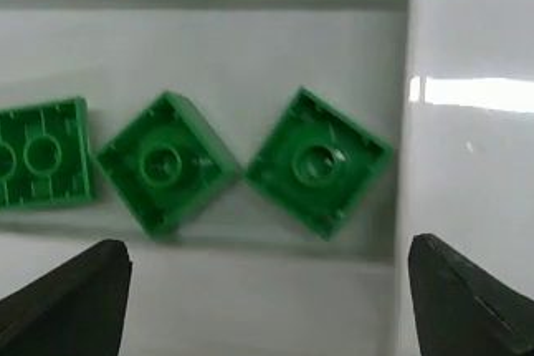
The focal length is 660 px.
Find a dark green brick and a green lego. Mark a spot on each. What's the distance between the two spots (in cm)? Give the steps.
Dark green brick: at (20, 158), depth ~ 20.5 cm
Green lego: at (167, 163), depth ~ 19.9 cm
Gap in the image plane ~ 4.8 cm
Depth gap = 20.5 - 19.9 = 0.6 cm
Total distance = sqrt(gap in the image plane**2 + depth gap**2) = sqrt(4.8**2 + 0.6**2) = 4.8 cm
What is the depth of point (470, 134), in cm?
19.9
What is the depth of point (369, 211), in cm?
20.4
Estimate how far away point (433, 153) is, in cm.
20.1
